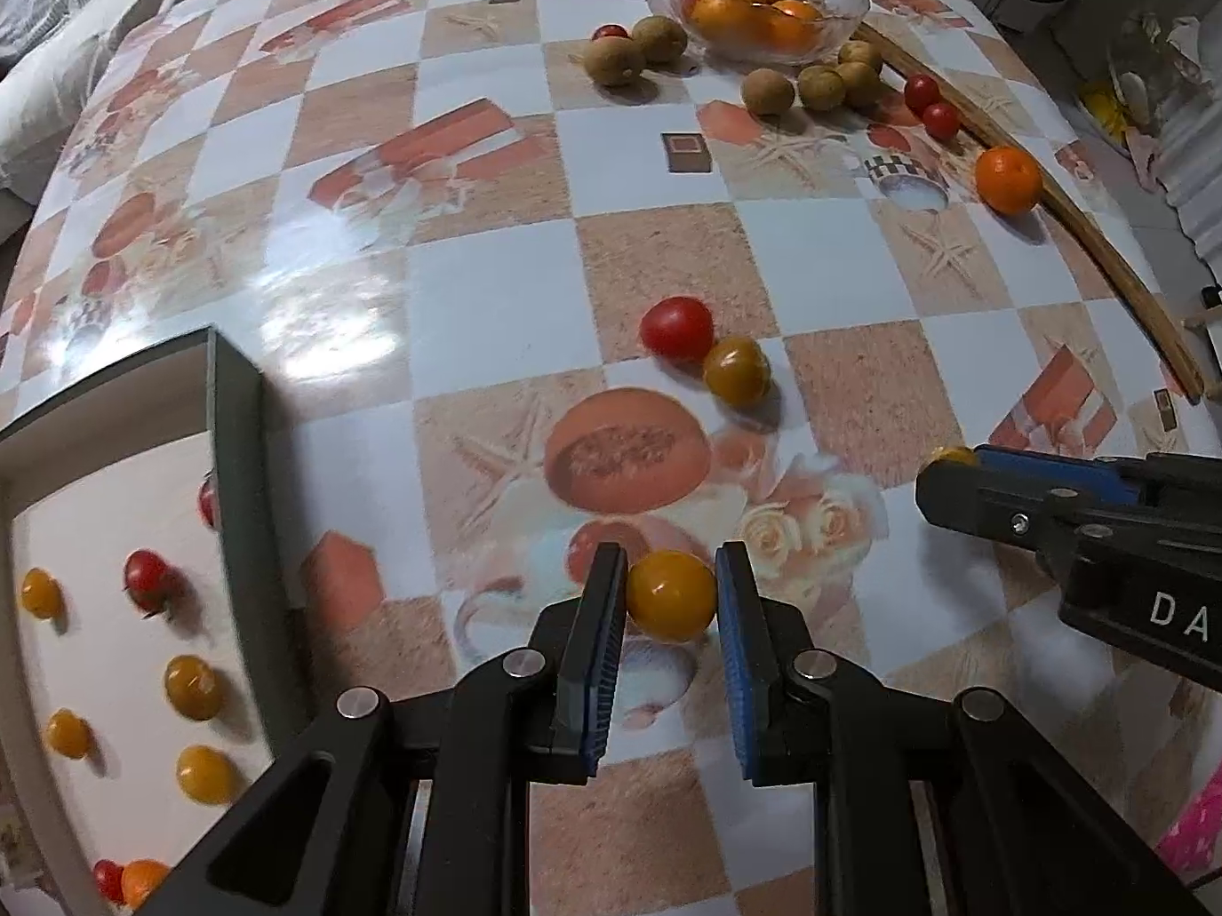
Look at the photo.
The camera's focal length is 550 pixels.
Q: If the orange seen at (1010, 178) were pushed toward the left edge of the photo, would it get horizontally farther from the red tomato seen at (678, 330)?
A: No
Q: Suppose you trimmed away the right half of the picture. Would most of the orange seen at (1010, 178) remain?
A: No
